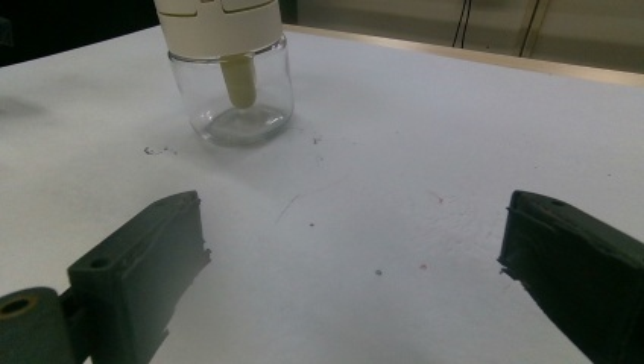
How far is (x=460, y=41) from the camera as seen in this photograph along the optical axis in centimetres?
135.9

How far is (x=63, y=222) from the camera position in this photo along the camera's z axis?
199 millimetres

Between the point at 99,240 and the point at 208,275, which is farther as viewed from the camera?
the point at 99,240

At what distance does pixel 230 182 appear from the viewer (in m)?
0.220

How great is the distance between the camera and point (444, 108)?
283 millimetres

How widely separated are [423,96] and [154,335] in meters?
0.291

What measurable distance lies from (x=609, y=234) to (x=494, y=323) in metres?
0.087

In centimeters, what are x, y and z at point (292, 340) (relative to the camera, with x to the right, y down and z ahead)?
(-1.2, 6.6, 13.7)

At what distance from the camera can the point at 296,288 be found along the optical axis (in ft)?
0.510

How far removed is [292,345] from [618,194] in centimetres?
20.2

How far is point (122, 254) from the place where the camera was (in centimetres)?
6.1

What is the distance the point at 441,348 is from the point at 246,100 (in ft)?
0.622

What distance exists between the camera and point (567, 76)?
12.61 inches

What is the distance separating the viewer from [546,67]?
0.382 metres

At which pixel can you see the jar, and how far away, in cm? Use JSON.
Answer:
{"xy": [236, 97], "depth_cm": 23.0}

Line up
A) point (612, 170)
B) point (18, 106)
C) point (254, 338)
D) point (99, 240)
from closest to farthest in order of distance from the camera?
point (254, 338) → point (99, 240) → point (612, 170) → point (18, 106)

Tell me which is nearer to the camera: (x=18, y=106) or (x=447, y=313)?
(x=447, y=313)

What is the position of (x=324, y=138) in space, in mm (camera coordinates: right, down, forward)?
(2, -33, 255)
